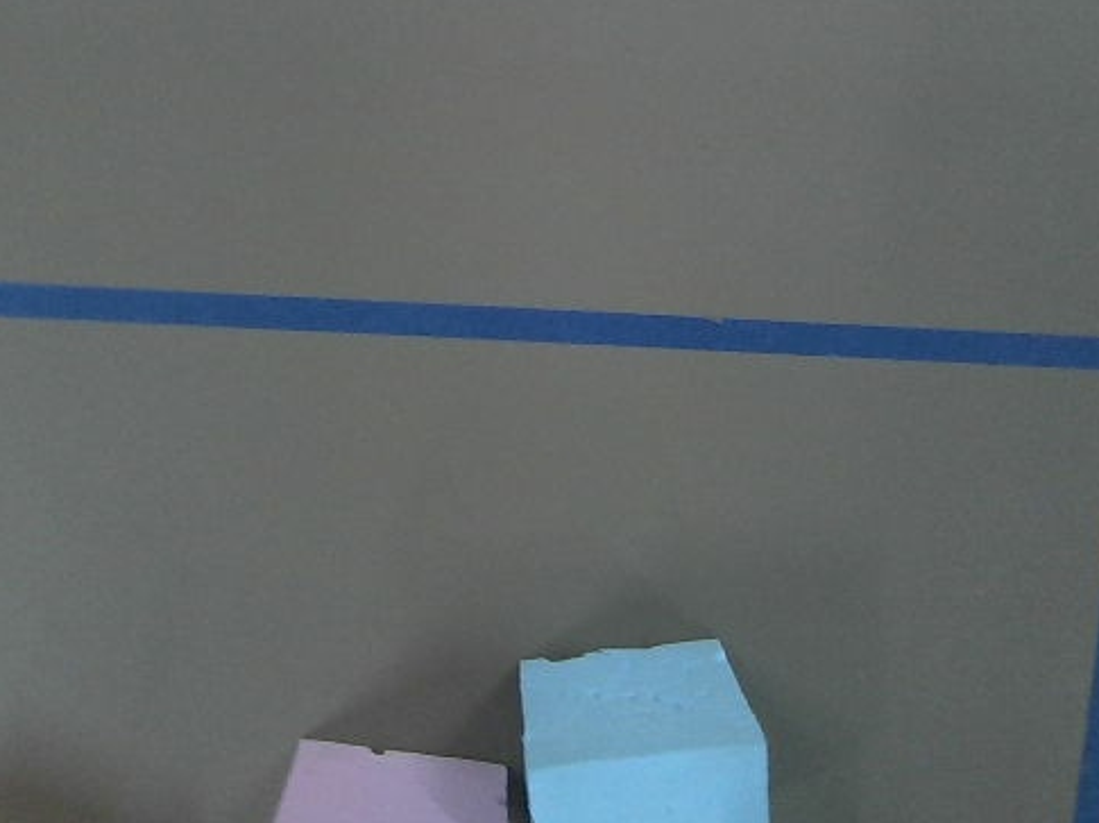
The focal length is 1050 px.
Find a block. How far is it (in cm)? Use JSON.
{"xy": [642, 737], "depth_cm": 27.0}
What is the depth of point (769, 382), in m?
0.315
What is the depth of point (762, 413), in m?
0.316
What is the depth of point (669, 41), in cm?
30.2
